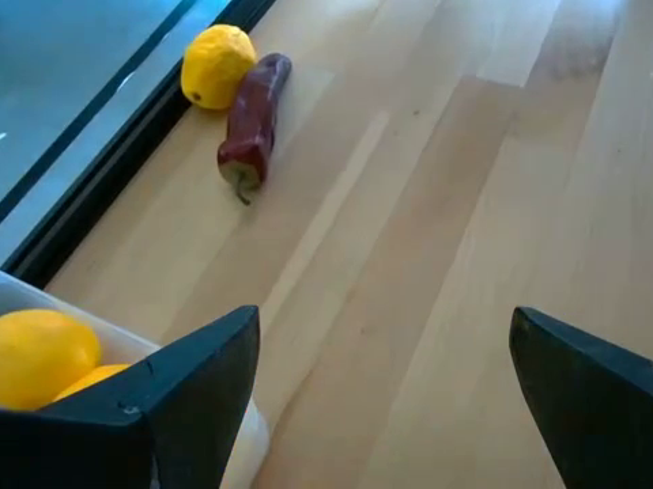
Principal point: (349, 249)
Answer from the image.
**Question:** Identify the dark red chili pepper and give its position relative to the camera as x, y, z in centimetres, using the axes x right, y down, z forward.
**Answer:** (-6.7, -6.6, 28.6)

